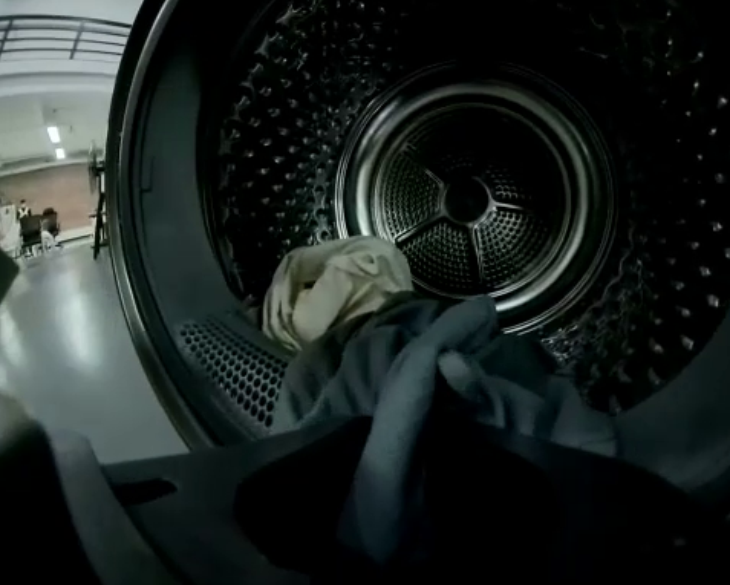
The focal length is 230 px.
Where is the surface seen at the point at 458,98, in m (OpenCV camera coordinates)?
(0.177, -0.401, 0.371)

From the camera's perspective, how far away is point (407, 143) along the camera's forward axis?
0.463 metres

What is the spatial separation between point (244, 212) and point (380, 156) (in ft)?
1.064

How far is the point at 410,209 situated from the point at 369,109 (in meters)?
0.240

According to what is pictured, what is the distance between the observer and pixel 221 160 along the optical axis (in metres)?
0.286

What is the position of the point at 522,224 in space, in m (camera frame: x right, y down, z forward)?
(0.310, -0.141, 0.389)

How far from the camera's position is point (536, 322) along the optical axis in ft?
1.260

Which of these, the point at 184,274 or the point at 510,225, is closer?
the point at 184,274

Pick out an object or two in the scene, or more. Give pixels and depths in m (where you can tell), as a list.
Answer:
- cream crumpled cloth (329, 290): 0.228 m
- slate-grey soft garment (413, 375)

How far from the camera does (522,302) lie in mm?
402

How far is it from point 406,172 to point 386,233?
0.148 metres

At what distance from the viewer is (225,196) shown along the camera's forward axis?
31.0 centimetres

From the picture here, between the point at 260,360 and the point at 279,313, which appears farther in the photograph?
the point at 279,313

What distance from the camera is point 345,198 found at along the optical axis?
52.5 cm

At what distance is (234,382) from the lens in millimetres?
154

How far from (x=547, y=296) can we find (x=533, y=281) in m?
0.042

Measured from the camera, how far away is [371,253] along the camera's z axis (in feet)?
0.799

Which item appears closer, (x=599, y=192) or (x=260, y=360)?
(x=260, y=360)
